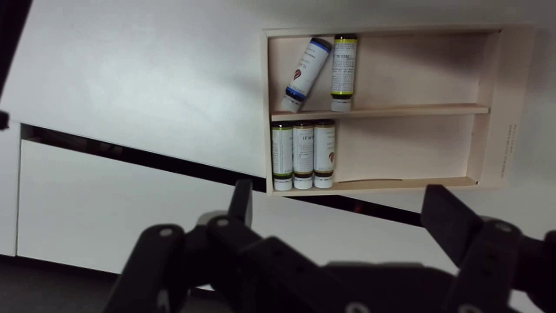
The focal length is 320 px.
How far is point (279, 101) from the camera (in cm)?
35.9
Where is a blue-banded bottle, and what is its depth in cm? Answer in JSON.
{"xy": [307, 71], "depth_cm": 33.1}
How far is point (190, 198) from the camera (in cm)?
39.1
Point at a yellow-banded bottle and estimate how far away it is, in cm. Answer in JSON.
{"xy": [343, 70], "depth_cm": 33.4}
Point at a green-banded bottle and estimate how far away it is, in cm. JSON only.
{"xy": [282, 151], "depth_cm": 35.6}
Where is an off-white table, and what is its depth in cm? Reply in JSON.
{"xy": [130, 87], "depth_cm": 35.0}
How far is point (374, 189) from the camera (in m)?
0.377
